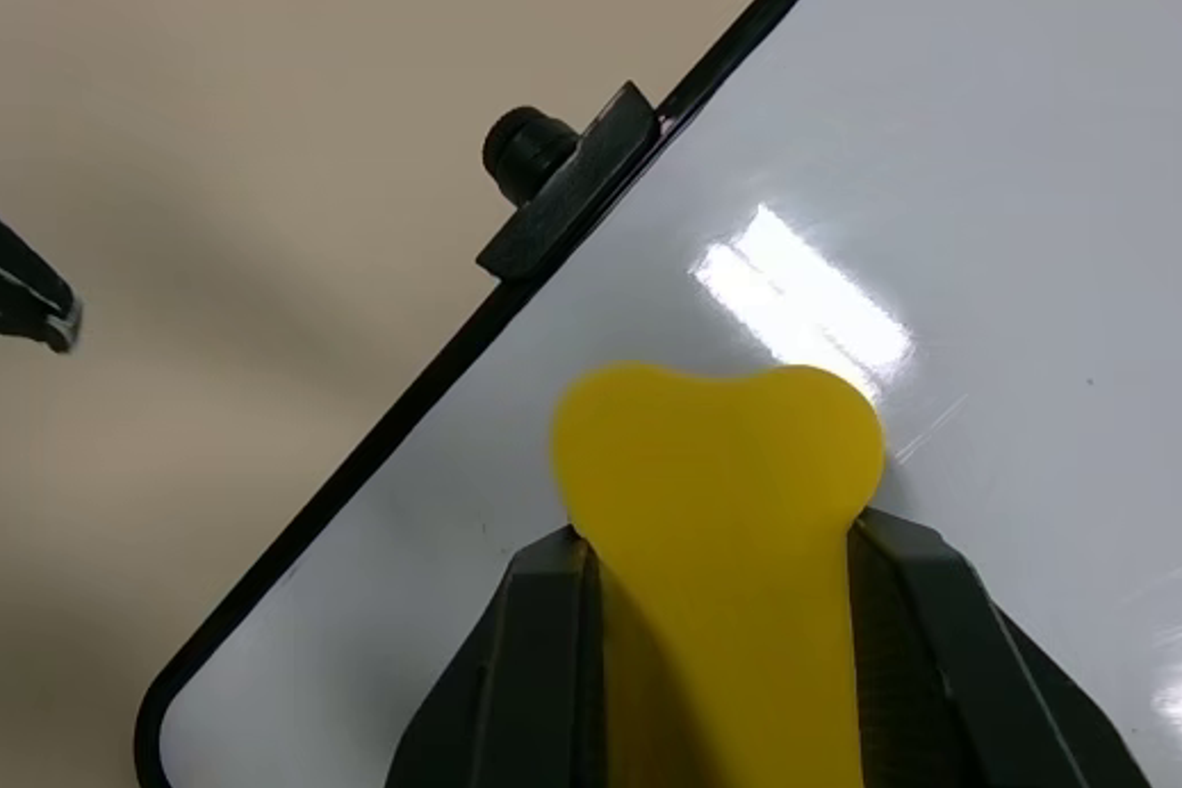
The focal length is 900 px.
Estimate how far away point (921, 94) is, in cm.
10.8
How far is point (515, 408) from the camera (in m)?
0.119
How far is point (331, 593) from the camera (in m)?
0.123
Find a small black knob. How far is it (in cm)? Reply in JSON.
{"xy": [527, 144], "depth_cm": 11.6}
